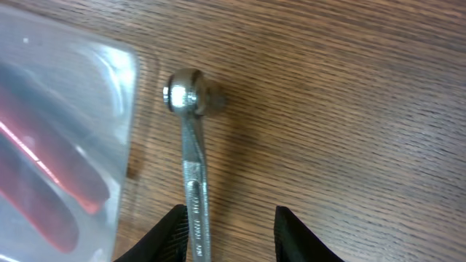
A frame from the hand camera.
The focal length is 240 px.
Getting the fingertips onto the silver wrench requires moving 1.2 cm to the left, 4.9 cm up and 0.4 cm forward.
Getting the TCP in line with the container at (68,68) takes 8.2 cm to the left and 5.0 cm up.
Only counting the approach direction, the container is forward of the fingertip plane by 4.8 cm.
